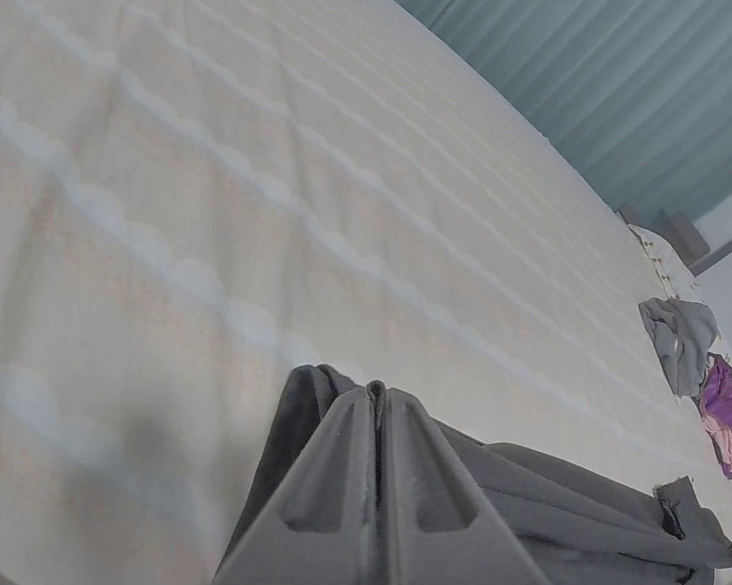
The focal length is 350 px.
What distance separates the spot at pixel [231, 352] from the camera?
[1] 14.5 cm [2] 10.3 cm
[1] 14.5 cm
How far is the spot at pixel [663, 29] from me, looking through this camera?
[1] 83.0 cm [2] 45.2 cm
[1] 83.0 cm
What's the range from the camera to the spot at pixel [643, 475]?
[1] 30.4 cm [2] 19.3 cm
[1] 30.4 cm
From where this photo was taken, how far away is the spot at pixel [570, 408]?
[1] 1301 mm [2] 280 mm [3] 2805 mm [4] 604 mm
[2] 280 mm
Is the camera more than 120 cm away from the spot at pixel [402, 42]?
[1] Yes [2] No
[2] No
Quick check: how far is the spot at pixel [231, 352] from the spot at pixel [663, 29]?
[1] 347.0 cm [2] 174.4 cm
[2] 174.4 cm
